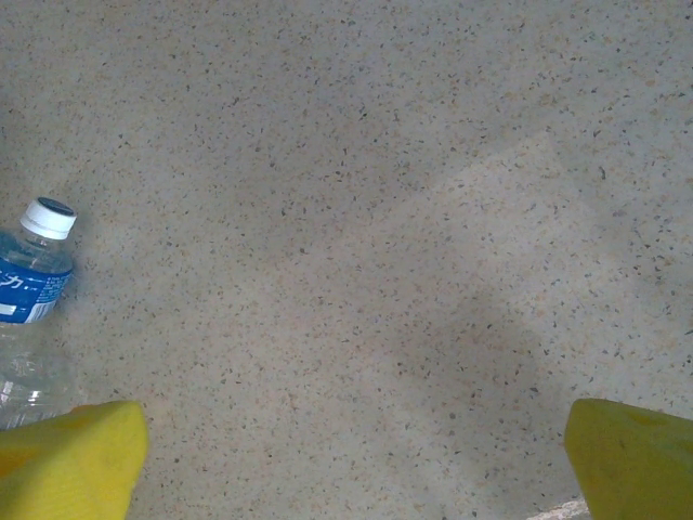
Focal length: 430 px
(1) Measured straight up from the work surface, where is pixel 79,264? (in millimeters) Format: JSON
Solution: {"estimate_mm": 0}
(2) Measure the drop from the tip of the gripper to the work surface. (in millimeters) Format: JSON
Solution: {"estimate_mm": 180}
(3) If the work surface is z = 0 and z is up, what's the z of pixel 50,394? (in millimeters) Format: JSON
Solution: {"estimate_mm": 38}
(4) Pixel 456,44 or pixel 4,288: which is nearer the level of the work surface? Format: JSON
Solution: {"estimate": "pixel 456,44"}
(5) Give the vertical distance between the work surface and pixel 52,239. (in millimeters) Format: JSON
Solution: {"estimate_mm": 33}
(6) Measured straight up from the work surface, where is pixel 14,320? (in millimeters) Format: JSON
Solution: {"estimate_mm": 42}
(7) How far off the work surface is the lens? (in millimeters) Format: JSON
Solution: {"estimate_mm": 272}
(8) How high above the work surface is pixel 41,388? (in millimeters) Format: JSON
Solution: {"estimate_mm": 44}
